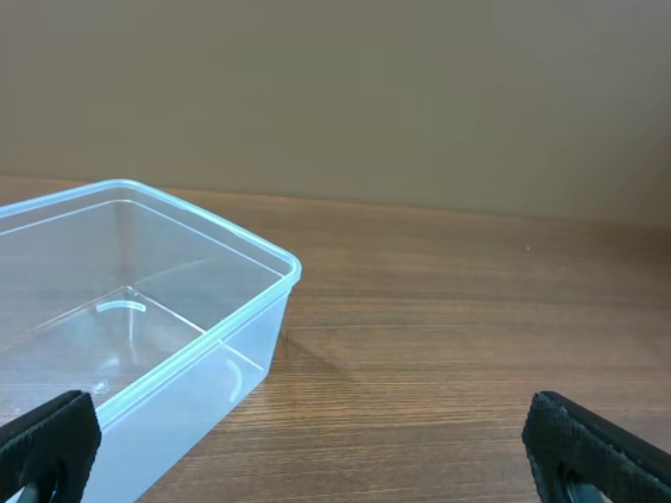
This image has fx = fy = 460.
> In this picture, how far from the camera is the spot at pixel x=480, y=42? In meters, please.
0.583 m.
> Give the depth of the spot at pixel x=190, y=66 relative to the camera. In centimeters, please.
52.4 cm.
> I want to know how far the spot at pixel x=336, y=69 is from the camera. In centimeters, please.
56.2 cm.
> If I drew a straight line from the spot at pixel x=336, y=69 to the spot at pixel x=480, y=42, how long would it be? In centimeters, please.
18.9 cm.
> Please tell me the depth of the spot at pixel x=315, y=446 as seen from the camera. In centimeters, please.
29.3 cm.
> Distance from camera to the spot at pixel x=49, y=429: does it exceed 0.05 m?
Yes.
